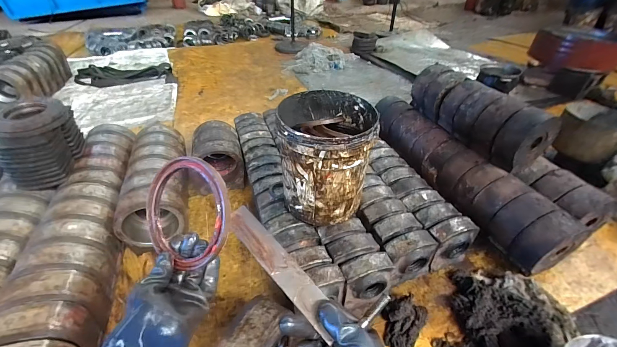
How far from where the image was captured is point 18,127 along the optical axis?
932 mm

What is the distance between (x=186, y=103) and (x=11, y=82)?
1.01 meters

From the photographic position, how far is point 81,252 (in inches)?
32.10

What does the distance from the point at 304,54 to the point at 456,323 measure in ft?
8.17

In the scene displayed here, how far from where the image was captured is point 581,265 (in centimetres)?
104.7

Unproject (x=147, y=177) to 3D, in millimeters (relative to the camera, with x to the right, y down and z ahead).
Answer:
(-606, 17, 1044)

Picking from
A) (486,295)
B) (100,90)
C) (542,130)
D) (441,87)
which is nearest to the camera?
(486,295)

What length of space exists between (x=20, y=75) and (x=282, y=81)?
68.57 inches

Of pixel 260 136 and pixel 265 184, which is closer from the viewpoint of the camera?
pixel 265 184

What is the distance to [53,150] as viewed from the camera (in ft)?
3.19

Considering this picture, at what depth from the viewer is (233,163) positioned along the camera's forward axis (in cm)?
132.9

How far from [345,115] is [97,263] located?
0.90 m

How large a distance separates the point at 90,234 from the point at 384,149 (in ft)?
3.71

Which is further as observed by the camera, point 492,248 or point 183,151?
point 183,151

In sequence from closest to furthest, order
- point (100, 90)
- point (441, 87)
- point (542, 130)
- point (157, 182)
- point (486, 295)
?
1. point (157, 182)
2. point (486, 295)
3. point (542, 130)
4. point (441, 87)
5. point (100, 90)

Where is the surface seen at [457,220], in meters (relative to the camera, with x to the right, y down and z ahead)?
(0.499, 0.158, 0.931)

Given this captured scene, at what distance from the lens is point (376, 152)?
1.23m

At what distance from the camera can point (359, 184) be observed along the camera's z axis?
0.85m

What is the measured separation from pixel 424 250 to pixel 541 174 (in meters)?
0.60

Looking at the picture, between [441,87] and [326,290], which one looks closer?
[326,290]

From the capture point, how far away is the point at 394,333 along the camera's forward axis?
2.666ft

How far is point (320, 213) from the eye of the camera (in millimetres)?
868

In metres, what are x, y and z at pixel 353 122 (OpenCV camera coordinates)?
(0.152, -0.170, 0.932)
